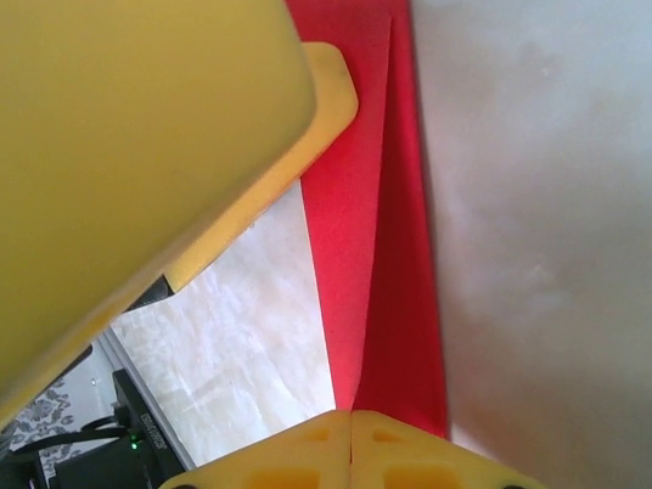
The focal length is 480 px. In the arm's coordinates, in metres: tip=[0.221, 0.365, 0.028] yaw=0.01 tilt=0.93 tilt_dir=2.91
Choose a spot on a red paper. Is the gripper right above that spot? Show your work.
Red paper: pixel (363, 190)
Where the gripper would land: (415, 404)
Gap right in the picture ~ -0.016 m
Gap up in the picture ~ 0.045 m
Picture right, in the arm's axes = (cos(yaw), sin(yaw)) = (cos(0.01), sin(0.01)) = (1.000, 0.010)
Picture up, in the arm's axes = (-sin(yaw), cos(yaw)) = (-0.010, 1.000)
Move = gap right * picture right + gap up * picture up = -0.016 * (1.000, 0.010) + 0.045 * (-0.010, 1.000) = (-0.016, 0.045) m
New position = tip + move = (0.221, 0.365) + (-0.016, 0.045) = (0.205, 0.410) m
Distance to move = sqrt((-0.016)**2 + 0.045**2) = 0.048 m
Lined up (within 0.02 m)? 0.048 >= 0.02, so no
